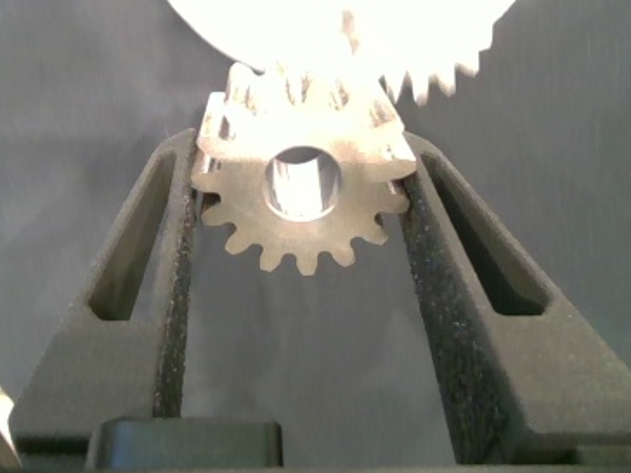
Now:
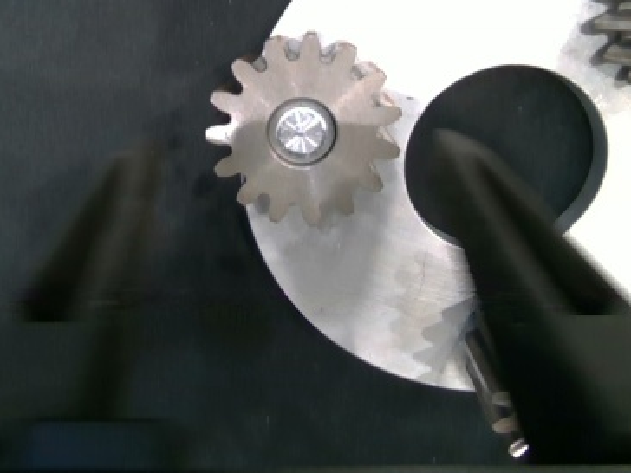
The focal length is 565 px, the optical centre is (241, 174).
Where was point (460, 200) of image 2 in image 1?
on the gripper
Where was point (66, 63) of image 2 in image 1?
out of view
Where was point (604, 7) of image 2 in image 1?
out of view
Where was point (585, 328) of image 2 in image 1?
on the gripper
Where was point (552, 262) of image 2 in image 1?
on the gripper
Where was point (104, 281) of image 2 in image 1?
on the gripper
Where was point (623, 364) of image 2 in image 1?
on the gripper
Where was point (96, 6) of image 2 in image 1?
out of view
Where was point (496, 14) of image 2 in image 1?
out of view
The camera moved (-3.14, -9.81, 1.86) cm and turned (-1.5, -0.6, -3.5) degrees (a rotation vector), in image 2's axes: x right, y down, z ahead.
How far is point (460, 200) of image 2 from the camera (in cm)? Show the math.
Match in image 1: it moves with the camera, so can't triangulate
Depth ≈ 10.9 cm
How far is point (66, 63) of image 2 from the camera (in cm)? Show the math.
Match in image 1: out of view, so can't triangulate
Depth ≈ 15.7 cm
